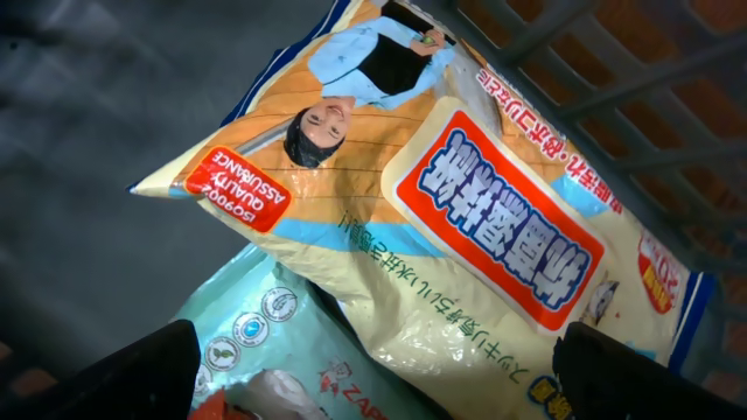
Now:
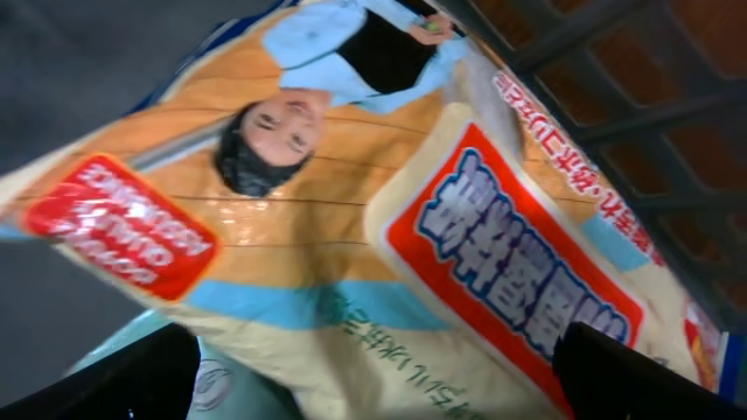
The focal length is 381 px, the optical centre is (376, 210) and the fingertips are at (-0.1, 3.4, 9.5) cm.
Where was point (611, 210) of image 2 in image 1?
[576, 170]
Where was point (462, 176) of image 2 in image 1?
[451, 149]
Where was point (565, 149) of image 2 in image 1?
[536, 125]
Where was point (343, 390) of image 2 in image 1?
[372, 294]
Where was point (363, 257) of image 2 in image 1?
[381, 206]
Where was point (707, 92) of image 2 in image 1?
[637, 76]
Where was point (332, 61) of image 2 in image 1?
[355, 75]
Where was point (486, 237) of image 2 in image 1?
[472, 192]
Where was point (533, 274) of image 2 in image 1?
[512, 220]
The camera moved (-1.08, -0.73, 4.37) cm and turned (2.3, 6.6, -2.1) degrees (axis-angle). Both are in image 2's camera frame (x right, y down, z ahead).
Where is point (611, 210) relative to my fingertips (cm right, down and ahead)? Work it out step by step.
In image 1: (576, 170)
Lens distortion: small
Without the rotation = (576, 170) rotated by (-2.3, -6.6, 2.1) degrees = (523, 193)
Parallax in x = 523 − 611 = -88 px
Pixels from centre = 523 − 376 = 147 px
Depth = (focal length × move right − pixels from centre × move ahead) ÷ parallax = (381 × (-1.08) − 147 × 4.37) ÷ (-88) = (-411.48 − 642.39) ÷ (-88) = -1053.87 ÷ (-88) = 12.0 cm
Right of the camera = (x − centre x) × depth ÷ focal length = (611 − 376) × 12.0 ÷ 381 = 7.4 cm
Down from the camera = (y − centre y) × depth ÷ focal length = (210 − 210) × 12.0 ÷ 381 = 0.0 cm
Offset = (right, down, depth) − fingertips = (7.4, 0.0, 12.0) − (-0.1, 3.4, 9.5) = (7.5, -3.4, 2.5) cm
Between the fingers? no
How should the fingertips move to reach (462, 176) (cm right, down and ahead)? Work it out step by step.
In image 1: (451, 149)
Lens distortion: small
Without the rotation = (451, 149) rotated by (-2.3, -6.6, 2.1) degrees = (408, 167)
Parallax in x = 408 − 462 = -54 px
Pixels from centre = 408 − 376 = 32 px
Depth = (focal length × move right − pixels from centre × move ahead) ÷ parallax = (381 × (-1.08) − 32 × 4.37) ÷ (-54) = (-411.48 − 139.84) ÷ (-54) = -551.32 ÷ (-54) = 10.2 cm
Right of the camera = (x − centre x) × depth ÷ focal length = (462 − 376) × 10.2 ÷ 381 = 2.3 cm
Down from the camera = (y − centre y) × depth ÷ focal length = (176 − 210) × 10.2 ÷ 381 = -0.9 cm
Offset = (right, down, depth) − fingertips = (2.3, -0.9, 10.2) − (-0.1, 3.4, 9.5) = (2.4, -4.3, 0.7) cm
Between the fingers? no
